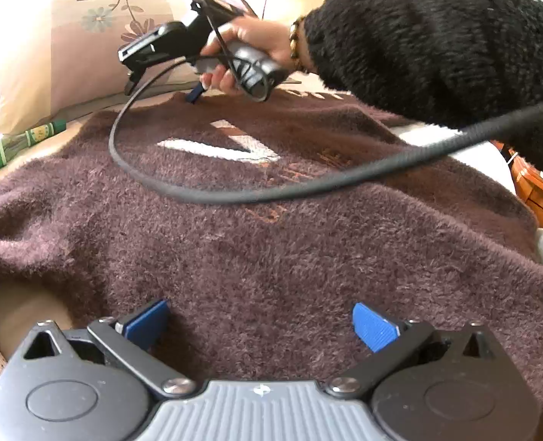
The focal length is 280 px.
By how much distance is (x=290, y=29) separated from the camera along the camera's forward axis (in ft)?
0.732

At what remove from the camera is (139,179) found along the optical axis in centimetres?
22.0

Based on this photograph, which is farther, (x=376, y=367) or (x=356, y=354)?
(x=356, y=354)

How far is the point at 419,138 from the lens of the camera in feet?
1.433

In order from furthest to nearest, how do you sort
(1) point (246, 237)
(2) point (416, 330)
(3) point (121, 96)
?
(3) point (121, 96) > (1) point (246, 237) > (2) point (416, 330)

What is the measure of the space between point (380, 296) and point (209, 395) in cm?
12.8

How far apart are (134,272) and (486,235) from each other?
30.5 centimetres

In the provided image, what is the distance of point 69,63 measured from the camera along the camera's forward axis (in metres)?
0.322

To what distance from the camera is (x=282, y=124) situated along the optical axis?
350 mm

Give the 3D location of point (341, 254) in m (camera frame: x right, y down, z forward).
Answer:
(0.045, 0.022, 0.181)

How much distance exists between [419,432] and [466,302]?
160 millimetres

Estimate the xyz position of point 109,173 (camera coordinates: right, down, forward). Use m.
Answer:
(-0.146, -0.044, 0.228)

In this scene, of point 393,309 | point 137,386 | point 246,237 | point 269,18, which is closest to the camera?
point 137,386

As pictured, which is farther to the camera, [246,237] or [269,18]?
[269,18]

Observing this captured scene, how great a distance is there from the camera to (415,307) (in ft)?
0.500

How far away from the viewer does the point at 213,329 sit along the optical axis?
5.05 inches

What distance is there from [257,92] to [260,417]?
267 mm

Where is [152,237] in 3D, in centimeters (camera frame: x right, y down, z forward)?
(-7.6, 1.0, 17.3)

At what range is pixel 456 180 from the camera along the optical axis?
31.5 centimetres

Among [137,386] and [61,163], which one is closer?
[137,386]

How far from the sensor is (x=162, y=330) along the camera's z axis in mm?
121

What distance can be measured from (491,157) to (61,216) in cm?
69.5

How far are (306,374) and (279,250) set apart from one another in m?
0.080
